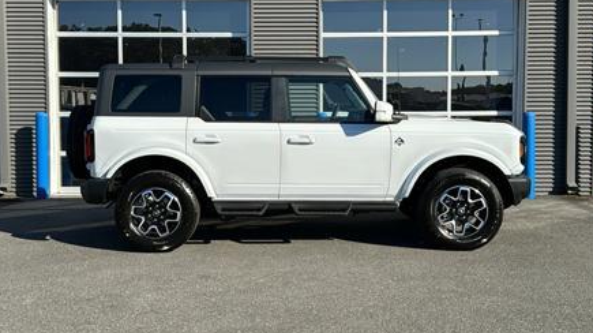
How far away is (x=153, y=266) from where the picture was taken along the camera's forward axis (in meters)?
6.08

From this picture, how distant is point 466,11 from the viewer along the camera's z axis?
409 inches

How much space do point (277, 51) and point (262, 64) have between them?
353 cm

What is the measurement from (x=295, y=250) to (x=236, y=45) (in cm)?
469

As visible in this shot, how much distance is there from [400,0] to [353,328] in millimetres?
7106

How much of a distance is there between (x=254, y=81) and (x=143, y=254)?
2.09m

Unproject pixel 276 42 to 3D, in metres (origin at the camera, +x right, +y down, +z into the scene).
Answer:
(-0.32, -1.94, 10.13)

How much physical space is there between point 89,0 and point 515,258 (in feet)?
24.9

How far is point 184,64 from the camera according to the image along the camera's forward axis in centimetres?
673

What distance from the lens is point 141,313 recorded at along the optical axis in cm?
480

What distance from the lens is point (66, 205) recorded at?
9444 millimetres

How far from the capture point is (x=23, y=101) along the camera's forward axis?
10045 millimetres

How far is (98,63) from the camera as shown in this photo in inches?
408

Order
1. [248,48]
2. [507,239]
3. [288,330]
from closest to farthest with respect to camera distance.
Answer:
[288,330], [507,239], [248,48]

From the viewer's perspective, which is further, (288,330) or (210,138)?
(210,138)

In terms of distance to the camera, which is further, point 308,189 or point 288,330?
point 308,189

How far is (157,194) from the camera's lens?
6562 mm

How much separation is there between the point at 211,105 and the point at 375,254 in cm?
224

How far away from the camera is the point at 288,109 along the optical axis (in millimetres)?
6622

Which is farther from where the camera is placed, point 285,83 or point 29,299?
point 285,83

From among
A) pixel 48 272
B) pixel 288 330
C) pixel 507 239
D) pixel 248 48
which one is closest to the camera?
pixel 288 330

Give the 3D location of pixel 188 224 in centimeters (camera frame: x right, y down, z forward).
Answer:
(-109, 58, 655)

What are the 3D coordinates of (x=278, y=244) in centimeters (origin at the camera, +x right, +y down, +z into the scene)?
(-19, 84, 696)
